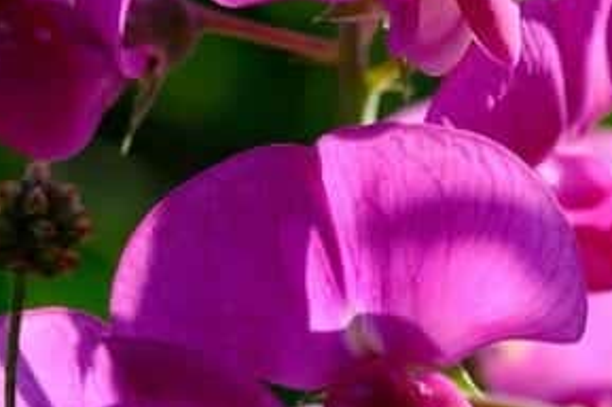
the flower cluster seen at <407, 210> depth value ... 24 centimeters
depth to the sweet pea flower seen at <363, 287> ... 24 centimeters
